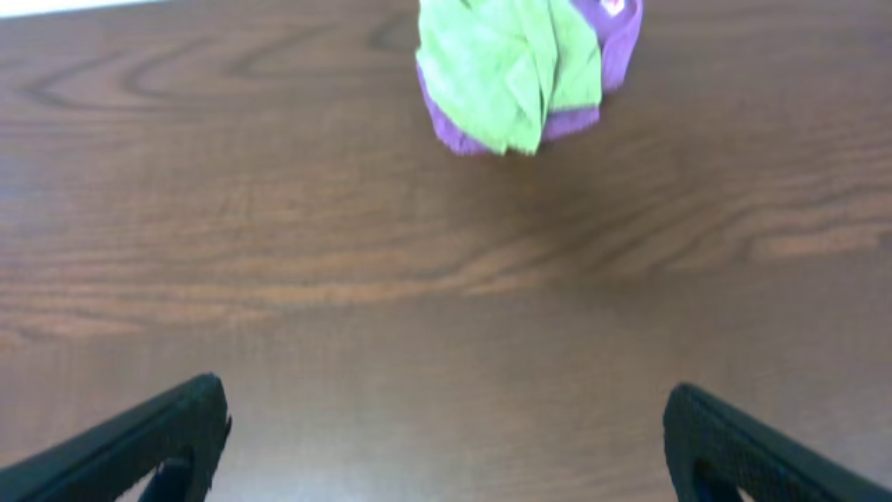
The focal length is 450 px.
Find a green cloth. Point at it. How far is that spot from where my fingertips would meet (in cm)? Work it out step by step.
Where the fingertips would meet: at (441, 415), depth ≈ 9.5 cm
Green cloth: at (509, 50), depth ≈ 34.9 cm
Forward = object depth - fingertip depth = 34.9 - 9.5 = 25.4 cm
Right of the fingertips ≈ 5.2 cm
Down from the fingertips ≈ -18.8 cm
Straight-line distance = √(forward² + right² + down²) = √(25.4² + 5.2² + (-18.8)²) = 32.0 cm
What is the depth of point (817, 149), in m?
0.373
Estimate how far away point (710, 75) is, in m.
0.402
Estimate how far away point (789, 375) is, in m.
0.317
